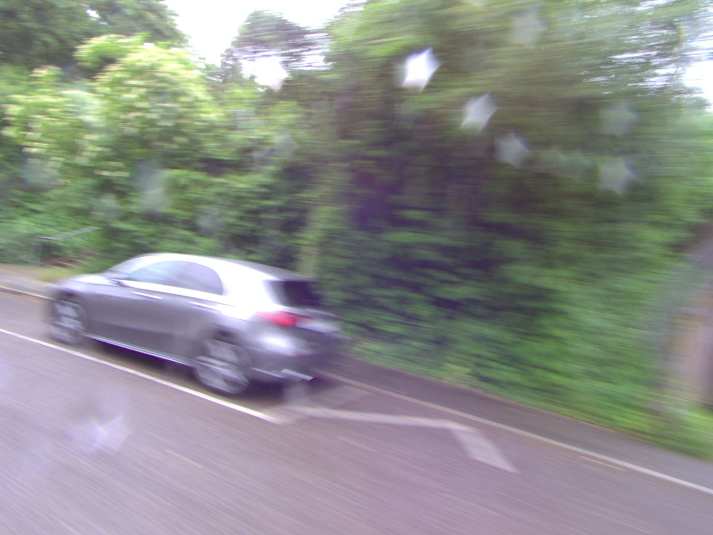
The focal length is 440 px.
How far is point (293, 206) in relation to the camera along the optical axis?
9.87 metres

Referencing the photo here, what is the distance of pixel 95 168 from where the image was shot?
36.3 feet

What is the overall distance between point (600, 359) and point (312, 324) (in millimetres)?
5500

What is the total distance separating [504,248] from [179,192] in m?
7.63

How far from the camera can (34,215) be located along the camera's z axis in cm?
1494

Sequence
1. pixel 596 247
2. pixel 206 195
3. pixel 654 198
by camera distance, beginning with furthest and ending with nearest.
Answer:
pixel 206 195, pixel 654 198, pixel 596 247

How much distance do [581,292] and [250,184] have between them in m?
6.92

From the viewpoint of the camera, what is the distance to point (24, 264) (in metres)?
13.5

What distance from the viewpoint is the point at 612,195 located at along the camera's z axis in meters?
6.30

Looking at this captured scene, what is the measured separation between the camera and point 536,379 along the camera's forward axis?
674cm

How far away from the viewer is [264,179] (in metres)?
9.89

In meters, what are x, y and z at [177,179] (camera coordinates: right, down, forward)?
(-4.12, -1.95, 10.25)

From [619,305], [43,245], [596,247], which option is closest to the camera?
[596,247]

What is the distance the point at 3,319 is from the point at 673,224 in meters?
13.8

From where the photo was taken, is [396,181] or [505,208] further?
[396,181]

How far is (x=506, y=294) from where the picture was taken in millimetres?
7383

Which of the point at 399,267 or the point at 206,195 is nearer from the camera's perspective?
the point at 399,267

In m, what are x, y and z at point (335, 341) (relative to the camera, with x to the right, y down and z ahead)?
(-0.26, 0.91, 5.61)

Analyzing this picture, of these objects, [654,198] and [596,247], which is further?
[654,198]

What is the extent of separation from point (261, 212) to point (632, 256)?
24.5 feet

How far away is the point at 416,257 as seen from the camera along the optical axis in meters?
8.00

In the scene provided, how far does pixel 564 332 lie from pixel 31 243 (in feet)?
49.0

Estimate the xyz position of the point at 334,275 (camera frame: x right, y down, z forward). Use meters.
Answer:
(-0.48, 0.16, 9.72)
